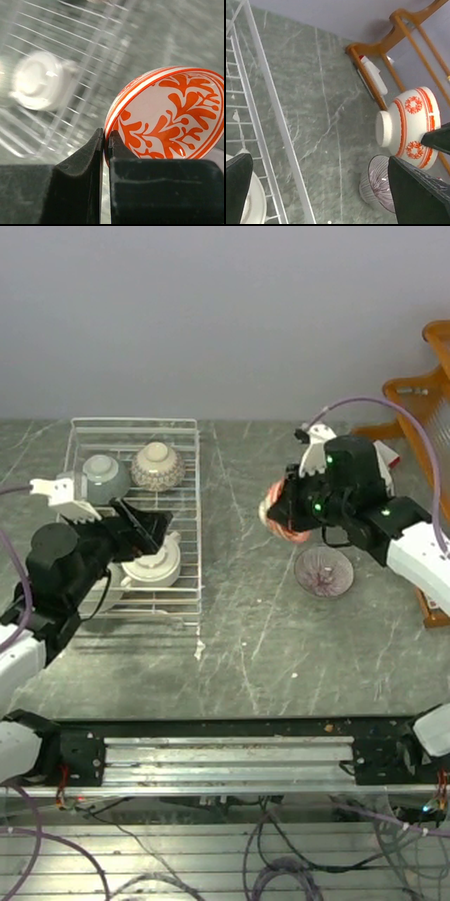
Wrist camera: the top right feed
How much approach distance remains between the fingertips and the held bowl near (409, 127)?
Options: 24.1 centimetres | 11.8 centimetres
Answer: 11.8 centimetres
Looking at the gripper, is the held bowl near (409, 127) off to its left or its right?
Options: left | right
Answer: right
